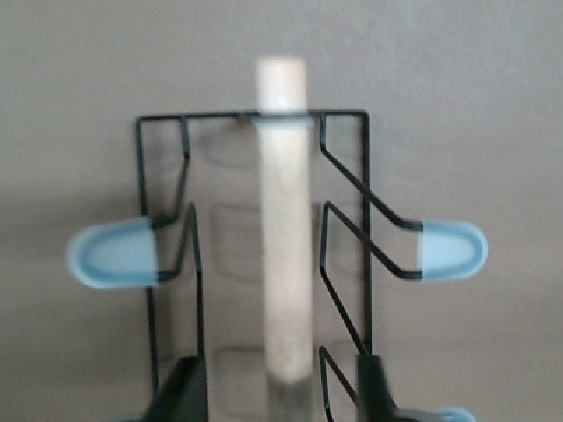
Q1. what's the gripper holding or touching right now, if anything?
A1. Looks like a pale rod

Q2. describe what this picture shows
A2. A blurry wrist-cam view of a pale upright rod in front of a black wire rack with light blue tipped prongs, against a grey surface, with dark gripper fingers at the bottom.

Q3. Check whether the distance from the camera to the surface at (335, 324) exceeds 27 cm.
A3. yes

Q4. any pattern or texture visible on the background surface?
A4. It's a mostly plain grey surface with faint mottling and soft shadows.

